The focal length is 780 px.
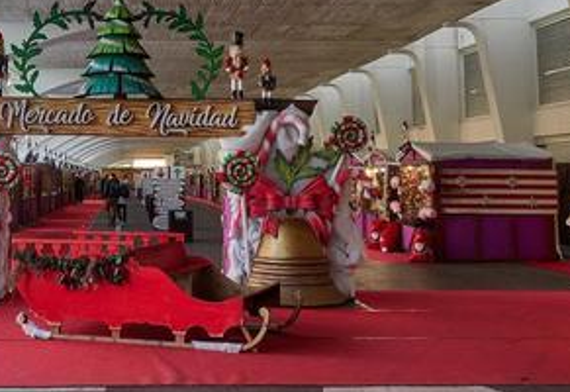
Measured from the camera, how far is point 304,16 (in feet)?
69.0

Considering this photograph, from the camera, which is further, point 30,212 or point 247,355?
point 30,212

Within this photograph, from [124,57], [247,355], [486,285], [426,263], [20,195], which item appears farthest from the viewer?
[20,195]

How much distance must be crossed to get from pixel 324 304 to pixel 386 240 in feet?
31.2

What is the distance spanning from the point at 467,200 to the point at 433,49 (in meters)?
13.1

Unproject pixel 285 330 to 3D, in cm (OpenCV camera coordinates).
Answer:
(-4, 157, 957)

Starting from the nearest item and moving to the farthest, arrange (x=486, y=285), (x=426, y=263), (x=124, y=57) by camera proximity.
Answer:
(x=124, y=57) < (x=486, y=285) < (x=426, y=263)

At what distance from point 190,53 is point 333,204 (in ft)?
55.1

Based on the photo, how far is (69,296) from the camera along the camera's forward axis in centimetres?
866

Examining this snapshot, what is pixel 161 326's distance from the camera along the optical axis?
8841 mm

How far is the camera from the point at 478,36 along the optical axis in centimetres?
2492

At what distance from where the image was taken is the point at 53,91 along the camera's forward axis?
30.9 meters

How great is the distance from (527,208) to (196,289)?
11638 mm

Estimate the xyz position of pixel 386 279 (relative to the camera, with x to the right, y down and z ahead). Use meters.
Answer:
(1.82, 1.51, 15.30)

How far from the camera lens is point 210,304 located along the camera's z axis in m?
8.37

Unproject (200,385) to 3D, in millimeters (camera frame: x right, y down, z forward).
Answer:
(-764, 1660, 7065)

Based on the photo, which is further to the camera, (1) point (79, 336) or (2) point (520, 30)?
(2) point (520, 30)

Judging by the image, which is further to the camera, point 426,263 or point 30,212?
point 30,212

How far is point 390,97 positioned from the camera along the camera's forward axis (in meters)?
36.2

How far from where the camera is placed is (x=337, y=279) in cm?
1200

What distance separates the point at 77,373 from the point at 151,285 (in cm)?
147

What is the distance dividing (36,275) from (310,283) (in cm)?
432

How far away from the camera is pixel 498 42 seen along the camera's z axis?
25.2 meters
